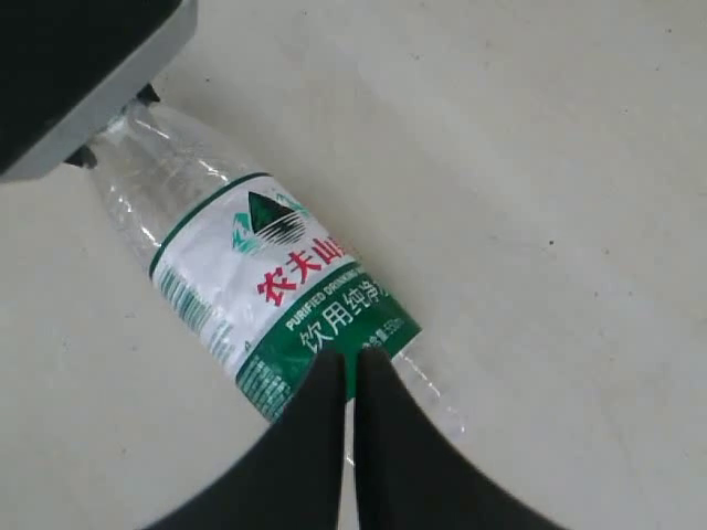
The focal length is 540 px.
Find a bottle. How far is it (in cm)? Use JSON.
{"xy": [254, 275], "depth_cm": 20.4}
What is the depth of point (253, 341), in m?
0.20
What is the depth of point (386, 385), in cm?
9.7
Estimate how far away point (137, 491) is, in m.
0.28
